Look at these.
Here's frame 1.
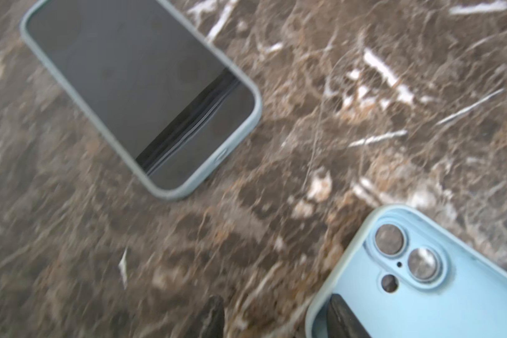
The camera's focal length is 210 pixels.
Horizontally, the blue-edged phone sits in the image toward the left.
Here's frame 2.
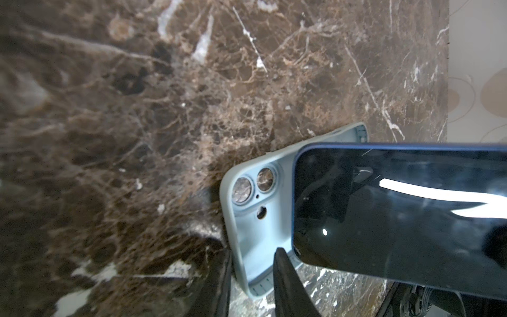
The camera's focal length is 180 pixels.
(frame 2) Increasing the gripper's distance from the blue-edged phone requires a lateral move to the left.
